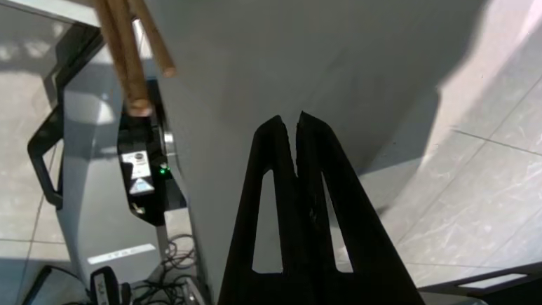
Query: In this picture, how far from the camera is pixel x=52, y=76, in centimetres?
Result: 84.4
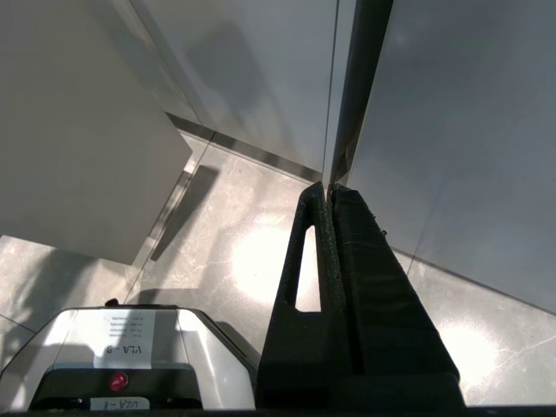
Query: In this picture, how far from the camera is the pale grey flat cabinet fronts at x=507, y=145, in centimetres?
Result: 32.9
